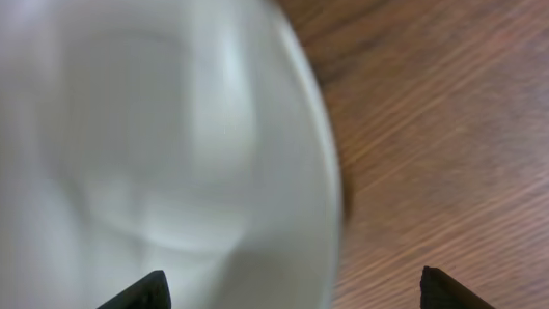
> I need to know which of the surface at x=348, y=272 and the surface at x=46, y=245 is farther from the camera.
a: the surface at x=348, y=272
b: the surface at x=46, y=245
b: the surface at x=46, y=245
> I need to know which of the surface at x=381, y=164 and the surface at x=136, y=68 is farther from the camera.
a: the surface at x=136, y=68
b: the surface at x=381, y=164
a: the surface at x=136, y=68
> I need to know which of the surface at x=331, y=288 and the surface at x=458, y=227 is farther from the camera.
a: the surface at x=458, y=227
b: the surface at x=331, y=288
b: the surface at x=331, y=288
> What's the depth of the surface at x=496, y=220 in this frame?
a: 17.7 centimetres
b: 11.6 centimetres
b: 11.6 centimetres
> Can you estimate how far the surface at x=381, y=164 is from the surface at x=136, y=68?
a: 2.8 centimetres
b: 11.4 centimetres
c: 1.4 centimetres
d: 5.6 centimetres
b: 11.4 centimetres
